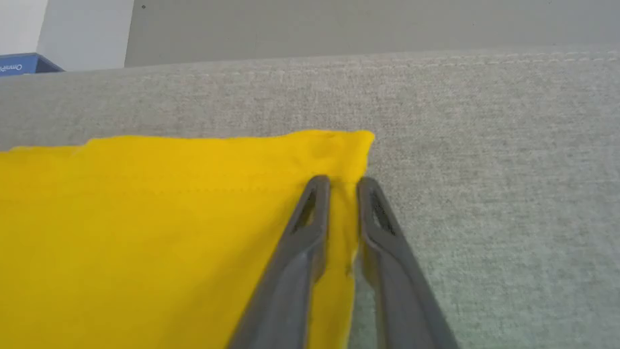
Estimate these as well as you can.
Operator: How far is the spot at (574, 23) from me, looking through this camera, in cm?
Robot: About 44.9cm
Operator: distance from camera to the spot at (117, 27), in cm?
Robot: About 50.7cm
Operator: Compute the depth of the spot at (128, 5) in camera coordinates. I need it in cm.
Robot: About 53.3cm
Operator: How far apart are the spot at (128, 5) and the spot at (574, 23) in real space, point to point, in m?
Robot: About 0.689m
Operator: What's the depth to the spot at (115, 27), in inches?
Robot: About 19.8in
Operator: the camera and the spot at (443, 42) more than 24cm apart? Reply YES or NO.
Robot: YES
